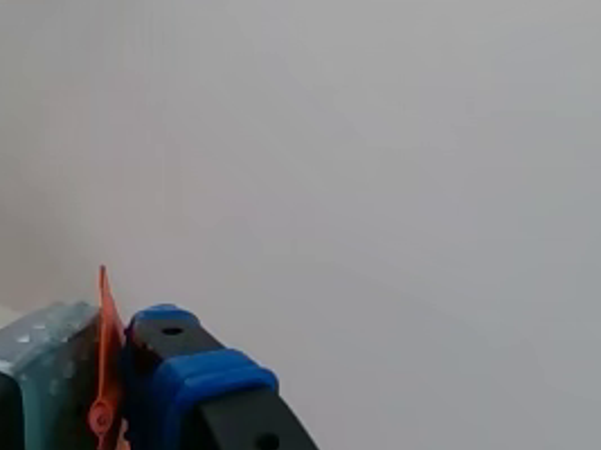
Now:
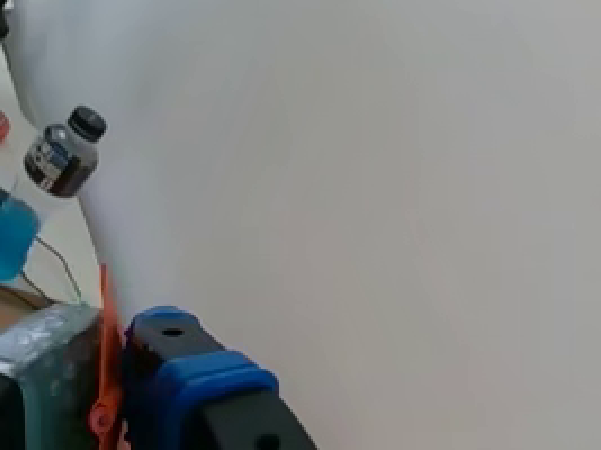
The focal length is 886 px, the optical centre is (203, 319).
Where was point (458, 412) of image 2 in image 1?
[152, 162]
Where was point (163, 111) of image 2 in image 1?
out of view
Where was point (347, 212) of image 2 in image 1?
out of view
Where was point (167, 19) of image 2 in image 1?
out of view
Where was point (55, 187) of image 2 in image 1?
out of view
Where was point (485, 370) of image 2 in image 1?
[170, 120]
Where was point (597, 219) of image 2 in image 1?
out of view
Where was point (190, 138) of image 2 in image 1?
out of view
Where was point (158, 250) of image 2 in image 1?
out of view
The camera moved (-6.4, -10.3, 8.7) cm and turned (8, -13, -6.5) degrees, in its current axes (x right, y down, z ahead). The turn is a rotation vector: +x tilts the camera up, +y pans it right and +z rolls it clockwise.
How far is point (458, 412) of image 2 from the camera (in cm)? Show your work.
Same point in image 1: (152, 162)
Lens distortion: small
With the camera's turn undone = (152, 162) rotated by (-8, 13, 6.5) degrees = (365, 293)
Shift in y = 293 - 412 = -119 px
Pixels from centre = 293 - 319 = -26 px
Depth = (focal length * move down - pixels from centre * move ahead) / shift = (886 * (-10.3) - (-26) * 8.7) / (-119) = (-9125.8 - (-226.2)) / (-119) = -8899.6 / (-119) = 74.8 cm
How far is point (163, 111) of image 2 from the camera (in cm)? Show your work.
Same point in image 1: out of view, so can't triangulate
Depth by eye ≈ 117.4 cm
